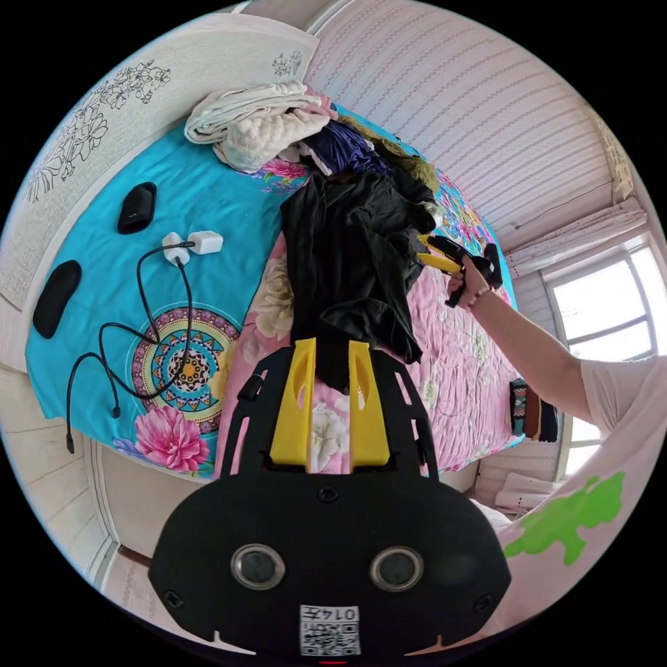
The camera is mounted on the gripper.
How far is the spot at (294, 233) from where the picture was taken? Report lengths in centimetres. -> 40.8
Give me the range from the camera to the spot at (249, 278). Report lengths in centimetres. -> 37.5
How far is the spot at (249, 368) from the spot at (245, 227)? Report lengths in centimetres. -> 33.0
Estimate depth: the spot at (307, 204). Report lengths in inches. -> 16.4
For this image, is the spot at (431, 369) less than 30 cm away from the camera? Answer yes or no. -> no
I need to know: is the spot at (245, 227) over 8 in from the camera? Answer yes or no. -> yes
